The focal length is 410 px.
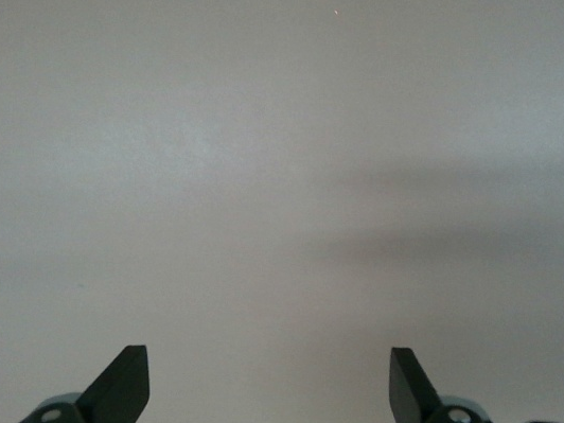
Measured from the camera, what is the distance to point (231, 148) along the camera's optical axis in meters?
0.527

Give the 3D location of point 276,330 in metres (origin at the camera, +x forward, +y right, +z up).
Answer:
(0.559, -0.008, -0.162)

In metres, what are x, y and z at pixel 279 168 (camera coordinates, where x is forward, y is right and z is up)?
(0.525, -0.003, 0.055)

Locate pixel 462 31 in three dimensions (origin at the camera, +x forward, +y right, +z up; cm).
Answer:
(48.6, 21.6, 21.5)

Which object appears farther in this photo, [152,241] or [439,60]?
[152,241]

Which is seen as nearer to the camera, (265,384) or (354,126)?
(354,126)

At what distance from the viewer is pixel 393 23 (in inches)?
19.36

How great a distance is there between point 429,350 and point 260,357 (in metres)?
0.236

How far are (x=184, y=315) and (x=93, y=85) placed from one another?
32.3 centimetres

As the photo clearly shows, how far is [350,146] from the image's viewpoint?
0.514 m

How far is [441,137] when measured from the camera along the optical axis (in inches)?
19.82

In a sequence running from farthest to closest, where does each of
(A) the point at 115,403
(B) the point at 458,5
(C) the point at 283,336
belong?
(C) the point at 283,336, (B) the point at 458,5, (A) the point at 115,403

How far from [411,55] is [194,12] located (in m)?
0.270

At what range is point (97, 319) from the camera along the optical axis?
574mm

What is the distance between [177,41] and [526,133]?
44.4cm

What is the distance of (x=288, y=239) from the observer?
0.538 m

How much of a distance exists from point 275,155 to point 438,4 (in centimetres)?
26.5

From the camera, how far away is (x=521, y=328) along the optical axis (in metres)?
0.531

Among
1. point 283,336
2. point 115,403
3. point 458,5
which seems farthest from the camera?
point 283,336

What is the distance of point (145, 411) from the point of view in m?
0.639

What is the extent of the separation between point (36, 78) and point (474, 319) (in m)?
0.650

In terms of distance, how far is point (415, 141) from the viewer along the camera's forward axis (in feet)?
1.662

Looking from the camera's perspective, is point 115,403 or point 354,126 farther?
point 354,126
